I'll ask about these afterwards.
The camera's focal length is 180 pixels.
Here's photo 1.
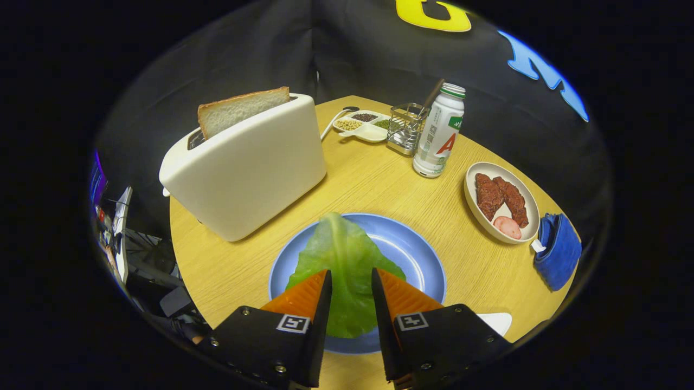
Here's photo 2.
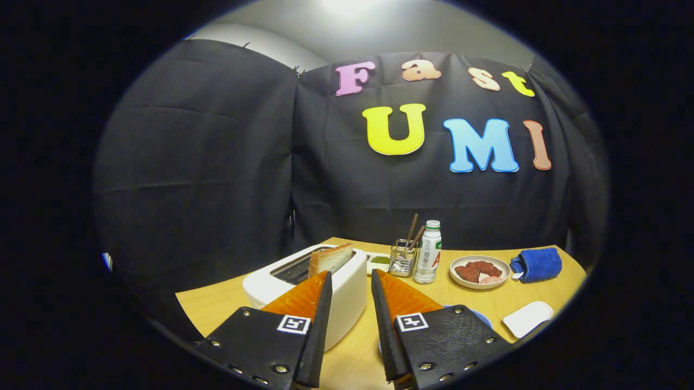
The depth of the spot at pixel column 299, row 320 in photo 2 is 64 mm.
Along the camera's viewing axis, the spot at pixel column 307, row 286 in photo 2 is 113 mm out.
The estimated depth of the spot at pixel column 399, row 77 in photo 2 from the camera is 756 mm.
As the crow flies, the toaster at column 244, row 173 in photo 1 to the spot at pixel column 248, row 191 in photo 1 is 30 mm.
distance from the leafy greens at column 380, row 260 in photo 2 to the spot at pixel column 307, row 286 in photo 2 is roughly 508 mm
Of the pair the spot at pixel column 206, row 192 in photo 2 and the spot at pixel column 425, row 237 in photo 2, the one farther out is the spot at pixel column 206, row 192 in photo 2.
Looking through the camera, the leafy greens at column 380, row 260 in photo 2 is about 577 mm away.
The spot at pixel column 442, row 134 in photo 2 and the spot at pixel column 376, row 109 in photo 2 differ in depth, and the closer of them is the spot at pixel column 442, row 134 in photo 2.
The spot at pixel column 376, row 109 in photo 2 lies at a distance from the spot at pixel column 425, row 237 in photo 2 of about 789 mm.
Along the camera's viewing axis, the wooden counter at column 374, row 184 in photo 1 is 312 mm out.
